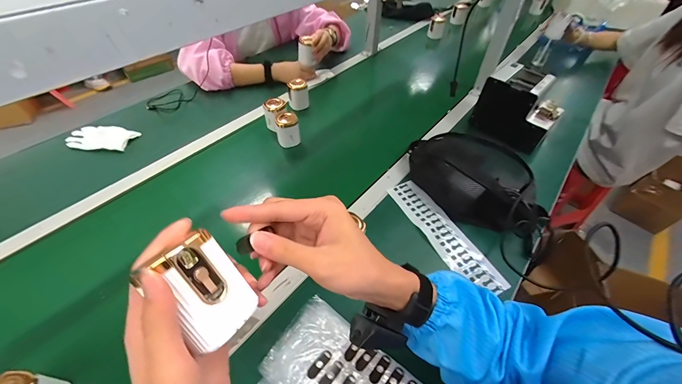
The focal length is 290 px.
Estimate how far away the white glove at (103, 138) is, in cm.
76.6
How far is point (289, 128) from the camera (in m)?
0.730
